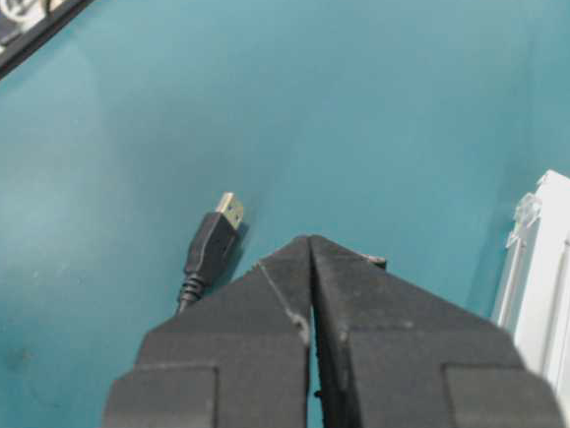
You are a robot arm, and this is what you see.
Estimate the distance between the camera and the spot at (x=553, y=421). No need to be exact.
65 millimetres
Quick one: depth of the plug seen at (x=230, y=211)? No need to be exact.
259 millimetres
Find the distance between the spot at (x=65, y=51) and the camera. No need to be exact.
312 millimetres
